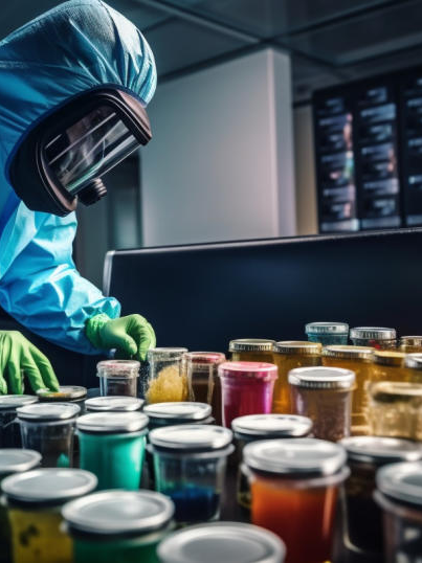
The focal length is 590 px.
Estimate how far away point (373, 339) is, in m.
1.11
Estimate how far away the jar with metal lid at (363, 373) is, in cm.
89.1
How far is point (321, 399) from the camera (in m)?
0.78
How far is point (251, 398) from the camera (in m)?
0.89
